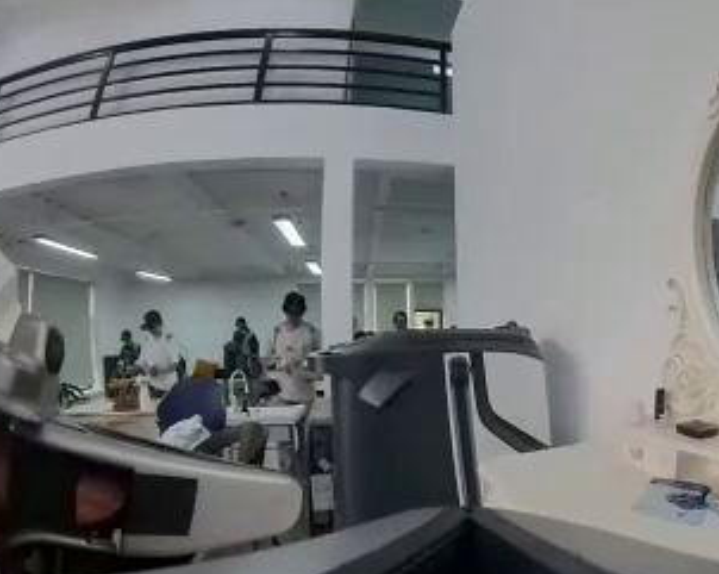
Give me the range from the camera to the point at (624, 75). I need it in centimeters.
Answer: about 74.2 cm
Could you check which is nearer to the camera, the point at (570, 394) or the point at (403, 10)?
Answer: the point at (570, 394)
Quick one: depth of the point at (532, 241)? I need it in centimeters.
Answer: about 132.2 cm
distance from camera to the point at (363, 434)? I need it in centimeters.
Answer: about 89.7 cm
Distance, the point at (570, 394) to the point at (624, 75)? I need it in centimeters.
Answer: about 97.9 cm
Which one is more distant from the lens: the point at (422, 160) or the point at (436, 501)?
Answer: the point at (422, 160)
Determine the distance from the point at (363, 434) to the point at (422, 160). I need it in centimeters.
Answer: about 221.7 cm
